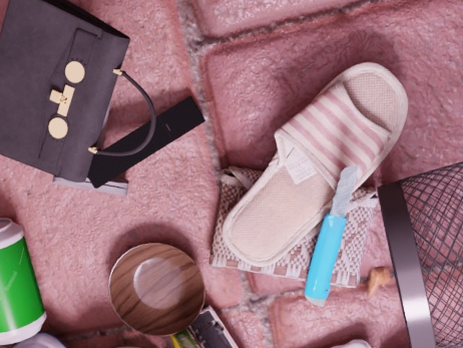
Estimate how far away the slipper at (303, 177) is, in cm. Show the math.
Edge pixels: (228, 248), (399, 81)
True span across the line of sight ≈ 26.4 cm
Span in the image = √((399 − 228)² + (248 − 81)²) = 239 px
Focal length ≈ 920 px
Distance from the camera = focal length × true span / span in the image = 920 × 26.4 / 239 = 101.6 cm
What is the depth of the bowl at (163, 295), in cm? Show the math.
Edge pixels: (109, 289), (205, 289)
True span across the line of sight ≈ 11.8 cm
Span in the image = 205 − 109 = 96 px
Distance from the camera = focal length × true span / span in the image = 920 × 11.8 / 96 = 113.1 cm
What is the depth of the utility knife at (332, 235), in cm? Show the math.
Edge pixels: (348, 166), (313, 303)
True span across the line of sight ≈ 15.9 cm
Span in the image = √((348 − 313)² + (303 − 166)²) = 141 px
Distance from the camera = focal length × true span / span in the image = 920 × 15.9 / 141 = 103.7 cm
